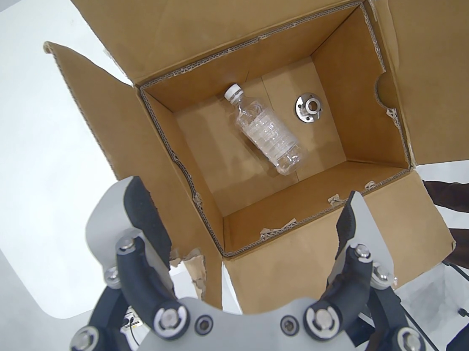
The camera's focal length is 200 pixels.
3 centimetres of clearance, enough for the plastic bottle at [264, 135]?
nope
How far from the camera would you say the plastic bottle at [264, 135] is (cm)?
around 36.0 centimetres
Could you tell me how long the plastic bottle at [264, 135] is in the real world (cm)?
around 18.1 centimetres
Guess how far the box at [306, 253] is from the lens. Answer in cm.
around 25.9 centimetres
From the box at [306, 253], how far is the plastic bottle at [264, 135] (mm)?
around 208 millimetres
